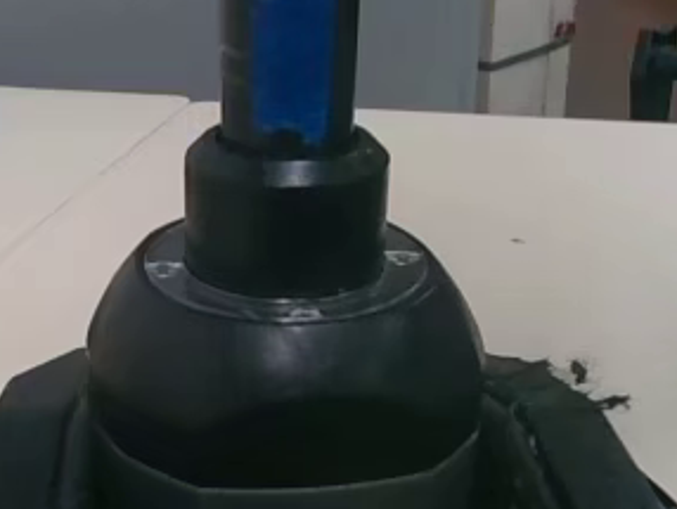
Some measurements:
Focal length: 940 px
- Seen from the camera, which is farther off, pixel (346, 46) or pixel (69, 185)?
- The farther one is pixel (69, 185).
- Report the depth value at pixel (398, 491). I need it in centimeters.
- 7 cm from the camera.
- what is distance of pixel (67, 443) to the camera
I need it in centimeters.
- Roughly 7 cm.
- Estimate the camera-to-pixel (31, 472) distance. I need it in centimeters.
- Maybe 7 cm.
